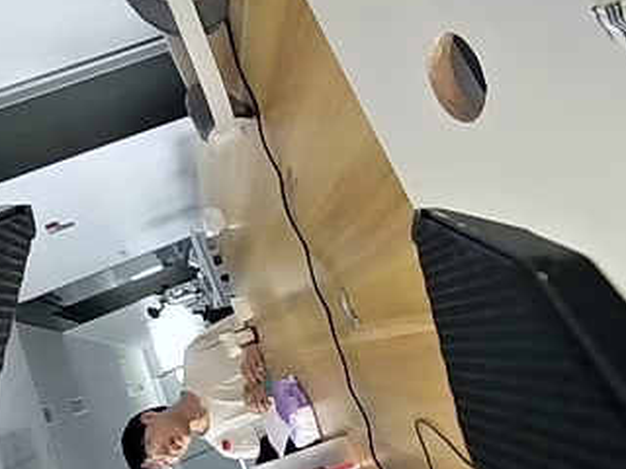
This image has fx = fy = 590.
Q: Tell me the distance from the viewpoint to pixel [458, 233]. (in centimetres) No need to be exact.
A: Roughly 9 cm from the viewpoint.
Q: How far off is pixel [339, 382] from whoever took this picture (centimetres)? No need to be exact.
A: It's roughly 86 cm from the lens.
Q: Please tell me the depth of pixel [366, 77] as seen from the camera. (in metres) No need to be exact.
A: Pixel [366, 77] sits about 0.40 m away.
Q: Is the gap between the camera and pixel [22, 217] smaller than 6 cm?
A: nope
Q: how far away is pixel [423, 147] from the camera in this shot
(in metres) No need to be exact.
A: Roughly 0.37 m from the viewpoint.
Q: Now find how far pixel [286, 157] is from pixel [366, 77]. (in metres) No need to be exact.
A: Around 0.29 m, point to point.
